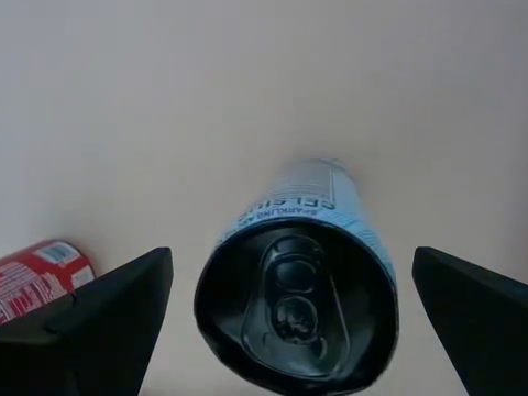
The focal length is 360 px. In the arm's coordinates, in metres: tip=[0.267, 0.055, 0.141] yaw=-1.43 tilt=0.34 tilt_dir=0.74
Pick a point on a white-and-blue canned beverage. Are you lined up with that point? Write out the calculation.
White-and-blue canned beverage: at (297, 303)
Where the gripper would land: (293, 263)
Error right in the image ≈ 0.003 m
Error up in the image ≈ -0.007 m
Image right, in the arm's axes = (cos(yaw), sin(yaw)) = (cos(-1.43), sin(-1.43)) = (0.140, -0.990)
Image up, in the arm's axes = (-sin(yaw), cos(yaw)) = (0.990, 0.140)
Move = error right × image right + error up × image up = 0.003 × (0.140, -0.990) + (-0.007) × (0.990, 0.140) = (-0.007, -0.004) m
Target = tip + move = (0.267, 0.055) + (-0.007, -0.004) = (0.260, 0.051) m
Distance to move = √((-0.007)² + (-0.004)²) = 0.008 m
Lined up (within 0.02 m)? 0.008 < 0.02, so yes
